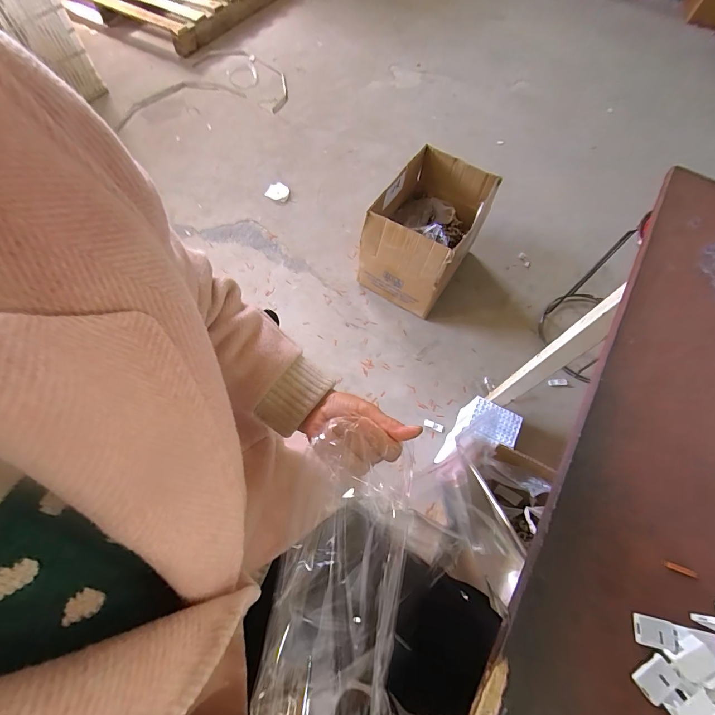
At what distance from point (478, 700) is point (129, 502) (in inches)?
11.06

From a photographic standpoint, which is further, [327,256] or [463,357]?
[327,256]

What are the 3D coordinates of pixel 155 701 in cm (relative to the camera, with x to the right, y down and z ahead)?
(-8.4, 14.3, 15.0)

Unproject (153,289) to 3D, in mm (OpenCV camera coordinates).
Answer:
(-110, -37, 195)

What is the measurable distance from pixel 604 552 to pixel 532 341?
1.034 metres

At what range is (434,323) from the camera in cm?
122.4

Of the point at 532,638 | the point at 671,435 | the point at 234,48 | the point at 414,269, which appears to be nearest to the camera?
the point at 532,638

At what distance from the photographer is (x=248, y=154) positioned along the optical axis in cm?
149.3

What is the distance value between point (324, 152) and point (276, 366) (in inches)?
58.41

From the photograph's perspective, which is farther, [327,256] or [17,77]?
[327,256]

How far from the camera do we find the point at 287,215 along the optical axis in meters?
1.390

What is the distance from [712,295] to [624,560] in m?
0.333

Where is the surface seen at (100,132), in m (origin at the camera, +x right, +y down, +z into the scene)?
(-0.132, -0.116, 0.186)

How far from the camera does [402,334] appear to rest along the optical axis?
47.22 inches

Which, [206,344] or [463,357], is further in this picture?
[463,357]

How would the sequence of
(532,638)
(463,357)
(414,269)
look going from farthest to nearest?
(463,357) → (414,269) → (532,638)

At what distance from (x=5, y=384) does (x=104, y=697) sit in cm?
12.4

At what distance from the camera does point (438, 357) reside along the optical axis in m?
1.172

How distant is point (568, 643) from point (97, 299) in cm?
38.7

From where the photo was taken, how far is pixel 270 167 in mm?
1440

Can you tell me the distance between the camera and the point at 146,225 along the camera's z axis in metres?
0.200

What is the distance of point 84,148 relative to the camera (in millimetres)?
179

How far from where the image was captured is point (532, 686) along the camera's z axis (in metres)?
0.259
